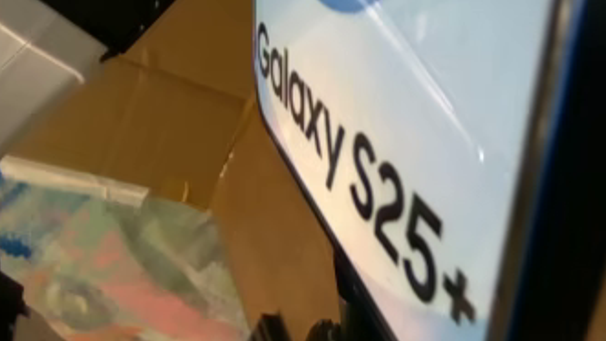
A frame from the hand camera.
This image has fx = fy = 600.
1. depth from camera for the spot at (x=96, y=327)
1145 millimetres
2. depth from camera for the spot at (x=226, y=2)
891 millimetres
3. depth from camera for the spot at (x=165, y=224)
1083 millimetres
4. depth from camera for the spot at (x=244, y=332)
1242 millimetres
5. depth from camera for the spot at (x=75, y=340)
1146 millimetres
6. depth from camera for the spot at (x=26, y=316)
416 millimetres
7. How far is the spot at (x=130, y=90) from me, looking through this camera?
931 millimetres
8. distance the spot at (x=130, y=90) and the spot at (x=244, y=332)
570 millimetres
